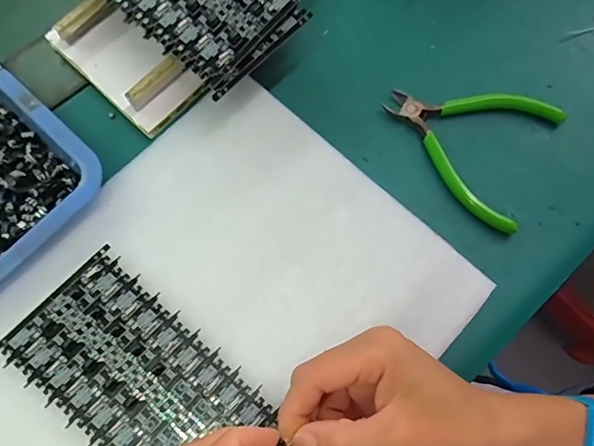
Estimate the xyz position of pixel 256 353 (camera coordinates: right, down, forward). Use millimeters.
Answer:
(-22, 75, 273)

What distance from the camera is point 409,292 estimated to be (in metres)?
0.29

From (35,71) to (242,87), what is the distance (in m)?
0.14

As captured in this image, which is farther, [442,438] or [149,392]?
[149,392]

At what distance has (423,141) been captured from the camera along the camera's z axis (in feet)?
1.06

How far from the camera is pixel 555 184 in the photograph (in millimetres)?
314

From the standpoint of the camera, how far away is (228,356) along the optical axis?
0.27m

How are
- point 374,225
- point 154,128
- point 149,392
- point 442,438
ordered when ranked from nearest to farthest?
point 442,438
point 149,392
point 374,225
point 154,128

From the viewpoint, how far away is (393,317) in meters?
0.29

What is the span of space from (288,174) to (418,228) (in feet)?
0.29

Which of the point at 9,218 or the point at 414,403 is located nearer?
the point at 414,403

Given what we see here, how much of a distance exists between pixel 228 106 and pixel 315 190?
8.1 centimetres

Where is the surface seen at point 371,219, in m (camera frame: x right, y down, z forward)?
(0.046, -0.002, 0.298)

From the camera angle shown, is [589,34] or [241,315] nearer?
[241,315]

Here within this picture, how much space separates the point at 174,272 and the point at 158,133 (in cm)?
9.8

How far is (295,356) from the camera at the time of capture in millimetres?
275

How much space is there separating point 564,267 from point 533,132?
0.10 meters

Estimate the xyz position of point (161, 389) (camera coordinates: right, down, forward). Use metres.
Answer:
(-0.074, 0.092, 0.264)

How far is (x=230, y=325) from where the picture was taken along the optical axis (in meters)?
0.28

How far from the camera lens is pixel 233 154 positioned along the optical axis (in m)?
0.32

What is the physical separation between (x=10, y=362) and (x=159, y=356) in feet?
0.25

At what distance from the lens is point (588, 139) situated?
335 mm

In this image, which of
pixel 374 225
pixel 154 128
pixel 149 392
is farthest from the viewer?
pixel 154 128
